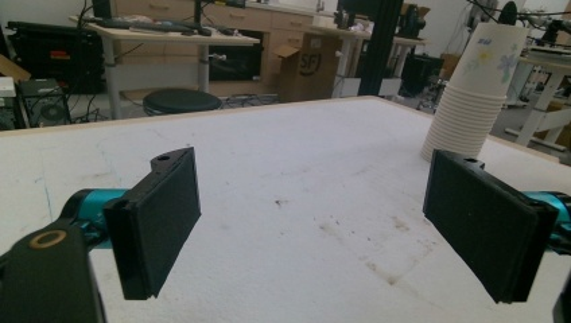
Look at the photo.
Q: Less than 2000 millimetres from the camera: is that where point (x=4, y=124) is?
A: Yep.
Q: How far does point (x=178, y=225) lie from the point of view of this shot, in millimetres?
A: I'd say 79 millimetres.
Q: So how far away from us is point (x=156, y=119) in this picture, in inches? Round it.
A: About 17 inches.
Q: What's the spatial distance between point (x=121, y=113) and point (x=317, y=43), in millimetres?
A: That's roughly 1651 millimetres.
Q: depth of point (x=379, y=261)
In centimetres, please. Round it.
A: Close to 23 centimetres.
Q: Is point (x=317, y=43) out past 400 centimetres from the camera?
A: Nope.
